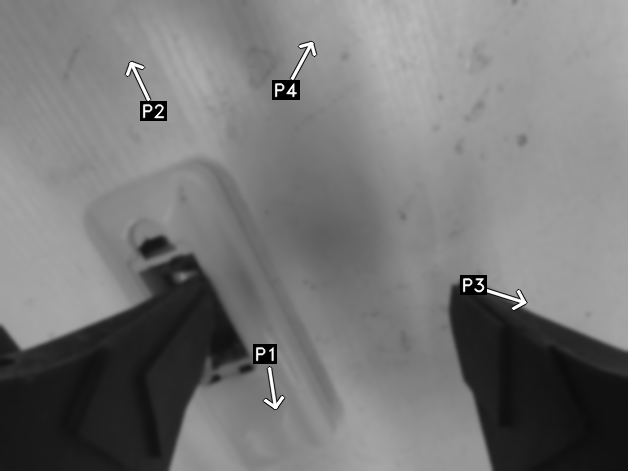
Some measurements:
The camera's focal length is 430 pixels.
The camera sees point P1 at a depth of 16.8 centimetres.
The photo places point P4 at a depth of 14.0 centimetres.
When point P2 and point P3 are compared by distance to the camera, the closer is point P2.
